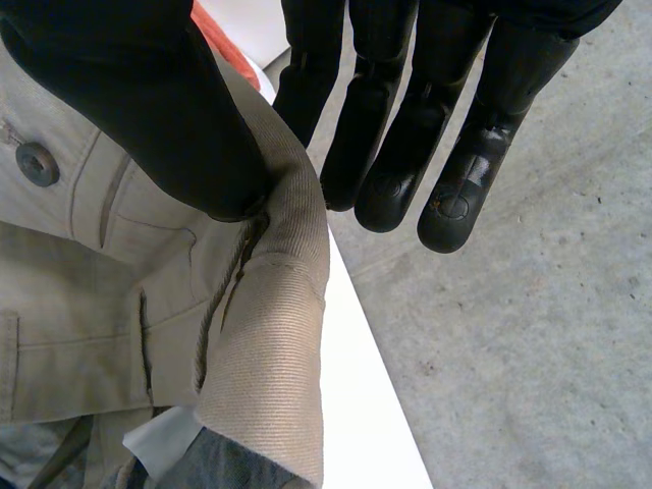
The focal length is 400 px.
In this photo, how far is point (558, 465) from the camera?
576 millimetres

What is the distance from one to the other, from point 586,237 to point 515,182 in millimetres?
137

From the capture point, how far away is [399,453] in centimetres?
60.5

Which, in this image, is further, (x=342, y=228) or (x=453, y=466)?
(x=342, y=228)

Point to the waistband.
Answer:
(270, 337)

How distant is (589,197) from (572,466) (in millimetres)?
396

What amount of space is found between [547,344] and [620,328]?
98mm

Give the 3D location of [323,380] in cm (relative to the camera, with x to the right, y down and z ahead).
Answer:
(0.1, 18.1, 52.1)

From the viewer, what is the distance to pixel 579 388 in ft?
1.901

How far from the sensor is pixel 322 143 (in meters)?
0.881

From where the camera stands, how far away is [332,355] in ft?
1.890

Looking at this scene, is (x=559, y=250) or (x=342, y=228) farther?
(x=342, y=228)

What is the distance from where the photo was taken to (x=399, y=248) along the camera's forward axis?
0.752 meters

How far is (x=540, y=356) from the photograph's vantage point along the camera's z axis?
2.002ft

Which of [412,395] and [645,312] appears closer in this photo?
[645,312]

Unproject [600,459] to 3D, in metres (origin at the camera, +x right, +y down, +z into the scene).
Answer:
(0.388, 0.305, 0.554)

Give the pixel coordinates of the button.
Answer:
(38, 162)

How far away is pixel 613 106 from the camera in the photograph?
61.7 centimetres

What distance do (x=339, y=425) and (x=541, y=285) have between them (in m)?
0.381
